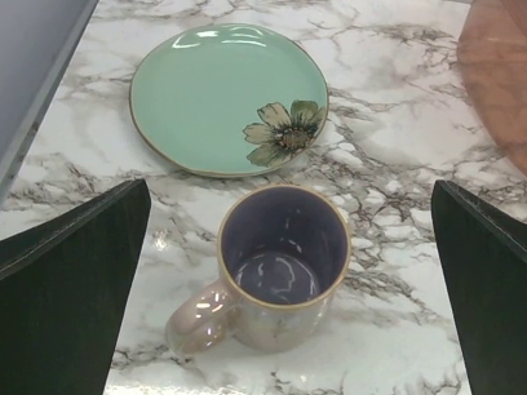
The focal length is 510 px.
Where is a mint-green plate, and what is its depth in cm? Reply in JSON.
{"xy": [227, 98], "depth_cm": 52.5}
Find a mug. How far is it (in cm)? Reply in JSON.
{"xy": [283, 247], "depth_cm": 38.7}
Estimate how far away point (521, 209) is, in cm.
49.9
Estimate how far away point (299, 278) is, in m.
0.395
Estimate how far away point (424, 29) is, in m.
0.645
